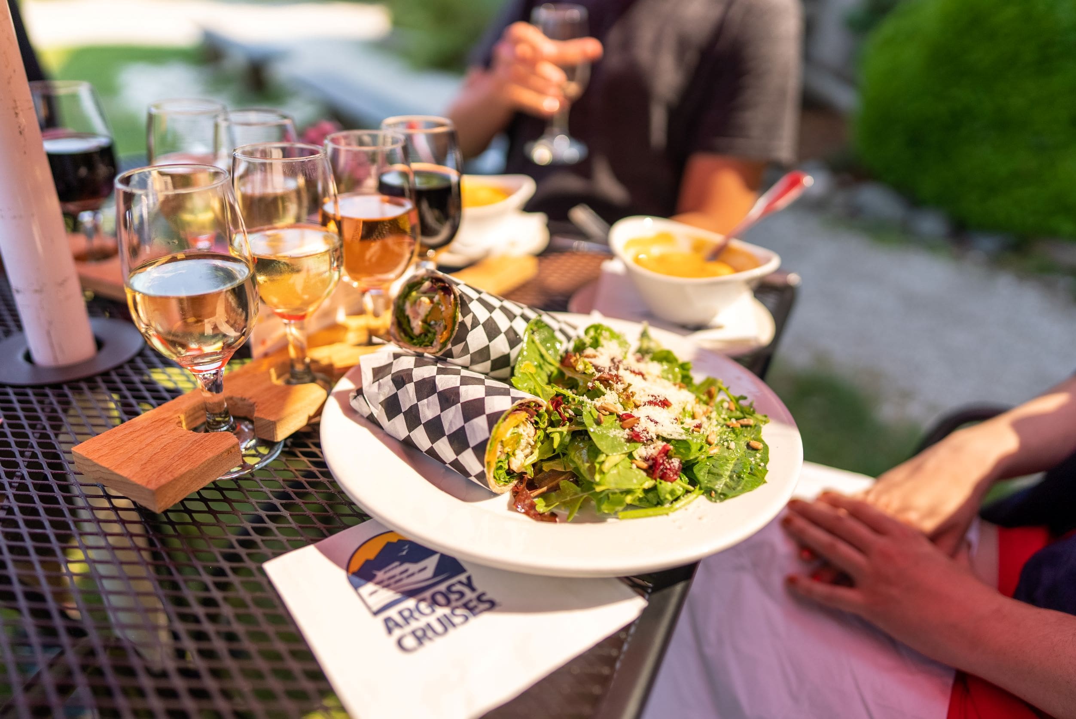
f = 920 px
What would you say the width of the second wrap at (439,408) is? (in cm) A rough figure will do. 5cm
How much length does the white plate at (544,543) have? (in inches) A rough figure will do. 9in
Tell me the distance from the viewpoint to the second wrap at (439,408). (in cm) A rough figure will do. 51cm
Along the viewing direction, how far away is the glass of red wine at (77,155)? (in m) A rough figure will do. 0.67m
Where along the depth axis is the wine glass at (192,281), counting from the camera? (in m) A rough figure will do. 0.49m
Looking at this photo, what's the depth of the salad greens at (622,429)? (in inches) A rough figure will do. 20in
